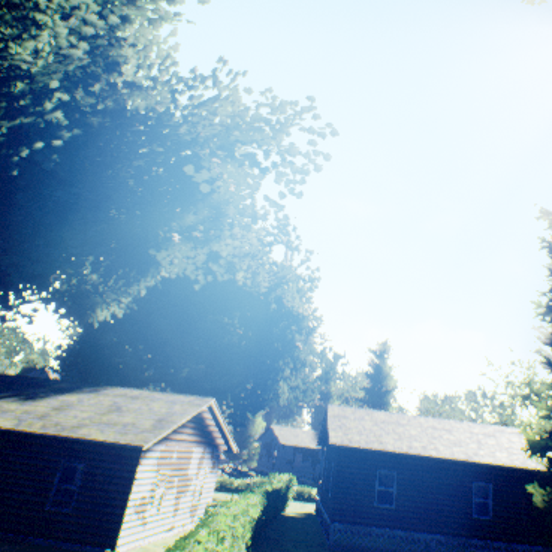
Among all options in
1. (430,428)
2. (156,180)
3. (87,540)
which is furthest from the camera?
(430,428)

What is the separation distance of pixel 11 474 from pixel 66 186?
37.6 feet

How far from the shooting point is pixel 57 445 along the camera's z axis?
21.9 m

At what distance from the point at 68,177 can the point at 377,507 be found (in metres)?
21.0

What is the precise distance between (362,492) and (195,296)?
61.0 ft

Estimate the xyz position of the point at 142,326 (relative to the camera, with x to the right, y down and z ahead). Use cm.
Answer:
(-1025, 358, 4178)

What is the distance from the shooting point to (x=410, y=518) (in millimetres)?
25467

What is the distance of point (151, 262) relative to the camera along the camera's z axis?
20643 millimetres

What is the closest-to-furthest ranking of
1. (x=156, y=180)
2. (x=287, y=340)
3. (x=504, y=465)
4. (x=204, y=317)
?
(x=156, y=180)
(x=504, y=465)
(x=204, y=317)
(x=287, y=340)

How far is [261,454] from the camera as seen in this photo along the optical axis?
79406mm

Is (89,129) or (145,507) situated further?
(145,507)

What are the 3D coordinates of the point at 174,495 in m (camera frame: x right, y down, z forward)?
(-4.26, 9.55, 24.55)

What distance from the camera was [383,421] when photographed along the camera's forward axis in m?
29.8

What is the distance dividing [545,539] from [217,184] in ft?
78.1

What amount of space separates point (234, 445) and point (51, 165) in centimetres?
2192

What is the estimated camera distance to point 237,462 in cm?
8013

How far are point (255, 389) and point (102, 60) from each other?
118ft

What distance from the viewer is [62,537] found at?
2067cm

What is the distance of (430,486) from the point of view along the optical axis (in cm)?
2581

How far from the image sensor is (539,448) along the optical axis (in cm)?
2307

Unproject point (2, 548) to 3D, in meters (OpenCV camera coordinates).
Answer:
(-9.04, 8.95, 19.88)

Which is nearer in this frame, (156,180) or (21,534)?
(156,180)

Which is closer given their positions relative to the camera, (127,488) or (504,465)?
(127,488)
